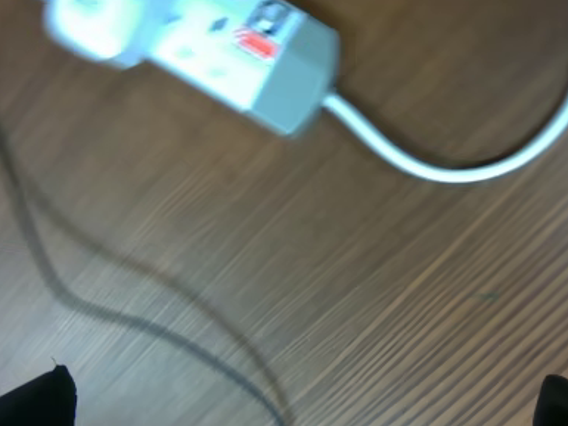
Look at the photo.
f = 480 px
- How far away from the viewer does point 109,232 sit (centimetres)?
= 33.6
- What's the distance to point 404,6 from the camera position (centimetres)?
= 28.3
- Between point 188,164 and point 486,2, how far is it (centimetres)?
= 20.7
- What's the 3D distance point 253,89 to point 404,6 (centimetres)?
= 10.3
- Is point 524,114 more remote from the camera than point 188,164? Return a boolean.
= False
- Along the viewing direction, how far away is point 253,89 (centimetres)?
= 28.0
